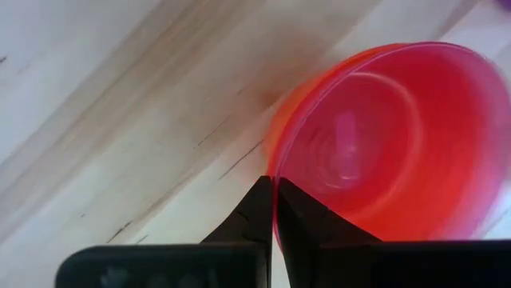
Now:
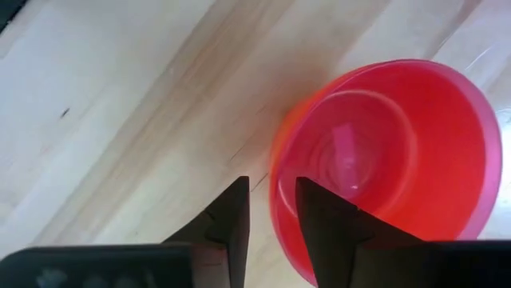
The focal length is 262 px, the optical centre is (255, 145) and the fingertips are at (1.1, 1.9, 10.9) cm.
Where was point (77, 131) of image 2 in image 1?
[16, 88]
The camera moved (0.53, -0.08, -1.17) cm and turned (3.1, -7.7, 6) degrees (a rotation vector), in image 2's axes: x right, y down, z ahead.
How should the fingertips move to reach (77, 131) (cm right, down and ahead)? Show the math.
Same point in image 1: (16, 88)
Lens distortion: small
With the camera's turn undone = (16, 88) rotated by (-3.1, 7.7, -6) degrees = (72, 128)
Parallax in x = 72 − 77 = -5 px, too small to triangulate
Estimated depth ≈ 13.8 cm
Right of the camera = (x − centre x) × depth / focal length = (77 − 255) × 13.8 / 262 = -9.4 cm
Down from the camera = (y − centre y) × depth / focal length = (131 − 145) × 13.8 / 262 = -0.7 cm
Offset = (right, down, depth) − fingertips = (-9.4, -0.7, 13.8) − (1.1, 1.9, 10.9) = (-10.5, -2.6, 2.9) cm
Between the fingers? no
